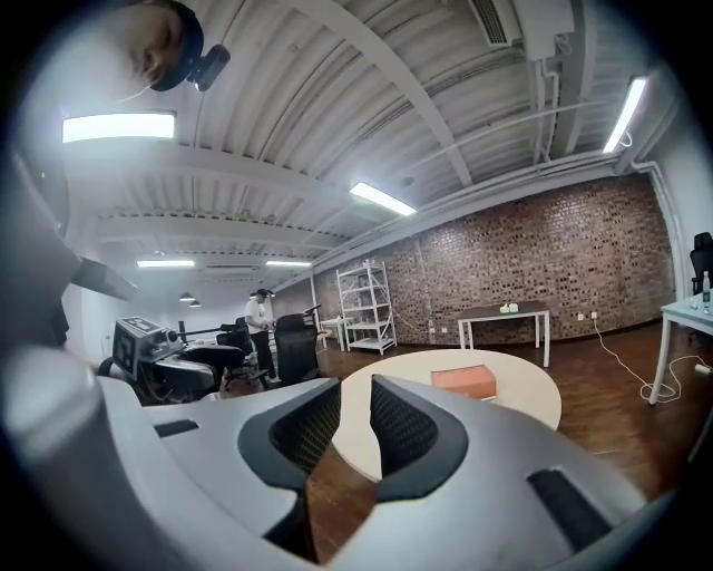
From where the picture was taken, the block seen at (465, 383) is about 0.51 m away.
Along the camera's viewing axis, the spot at pixel (416, 316) is 3.36 m out.
Measured from the camera, the farther of the spot at pixel (417, 144) and the spot at pixel (254, 174) is the spot at pixel (417, 144).
The spot at pixel (440, 218) has a depth from the camera of 2.82 m.
